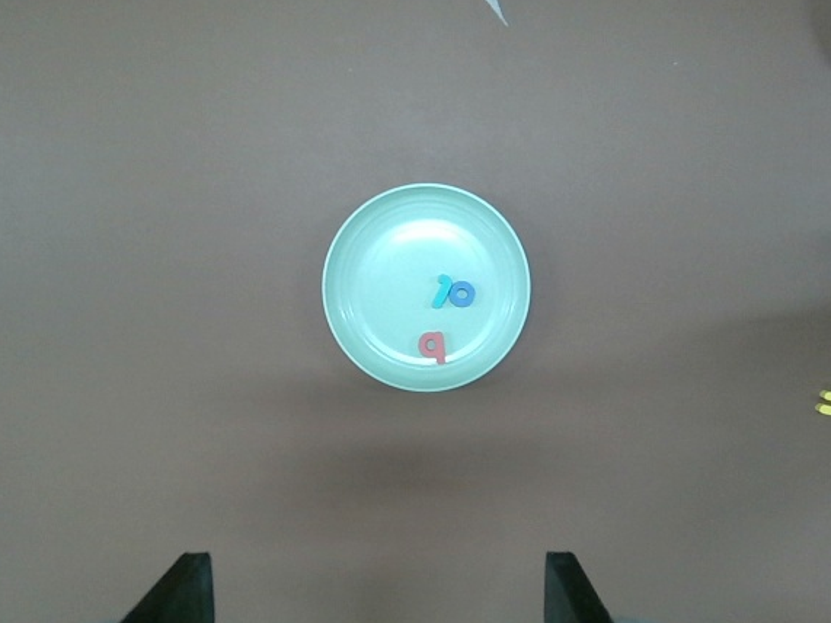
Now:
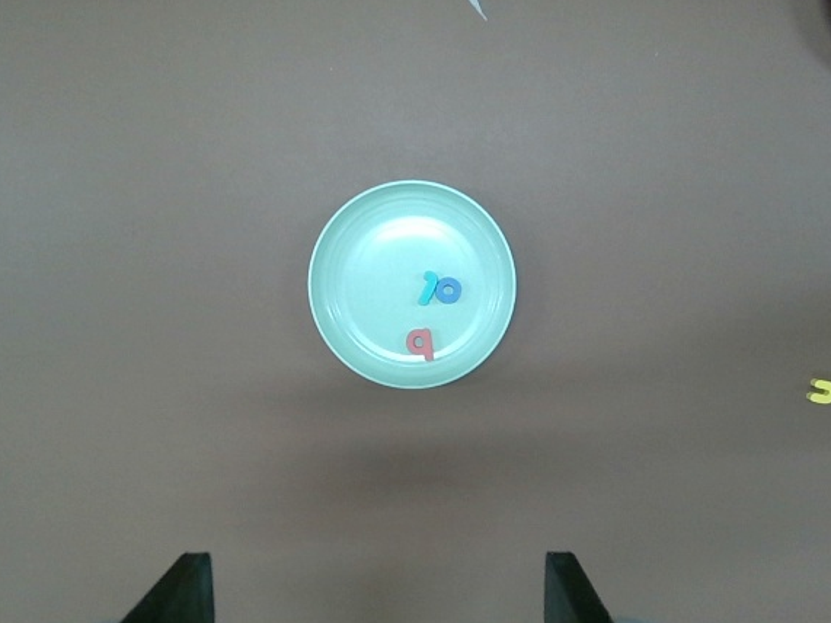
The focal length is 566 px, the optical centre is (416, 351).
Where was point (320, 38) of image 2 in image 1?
[340, 38]
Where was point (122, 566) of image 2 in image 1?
[126, 564]
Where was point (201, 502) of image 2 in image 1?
[207, 501]
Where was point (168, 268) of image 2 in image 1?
[180, 265]
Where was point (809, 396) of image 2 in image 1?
[818, 408]
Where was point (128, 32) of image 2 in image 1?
[147, 27]
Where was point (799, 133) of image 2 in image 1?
[815, 145]
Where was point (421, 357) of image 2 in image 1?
[433, 360]
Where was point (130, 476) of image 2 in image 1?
[136, 474]
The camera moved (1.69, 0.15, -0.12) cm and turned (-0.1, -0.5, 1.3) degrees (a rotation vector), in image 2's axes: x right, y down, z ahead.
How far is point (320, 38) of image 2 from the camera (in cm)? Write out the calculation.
Match in image 1: (340, 38)
Lens distortion: small
Without the rotation = (340, 38) rotated by (0.1, 0.5, -1.3) degrees = (338, 39)
Shift in x = 338 - 320 = 18 px
Pixels from centre = 338 - 416 = -78 px
Depth = (focal length * move right - pixels from centre * move ahead) / shift = (566 * 1.69 - (-78) * (-0.12)) / 18 = (956.54 - 9.36) / 18 = 947.18 / 18 = 52.6 cm
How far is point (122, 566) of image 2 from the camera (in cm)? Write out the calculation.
Match in image 1: (126, 564)
Lens distortion: small
Without the rotation = (126, 564) rotated by (0.1, 0.5, -1.3) degrees = (137, 568)
Shift in x = 137 - 122 = 15 px
Pixels from centre = 137 - 416 = -279 px
Depth = (focal length * move right - pixels from centre * move ahead) / shift = (566 * 1.69 - (-279) * (-0.12)) / 15 = (956.54 - 33.48) / 15 = 923.06 / 15 = 61.5 cm
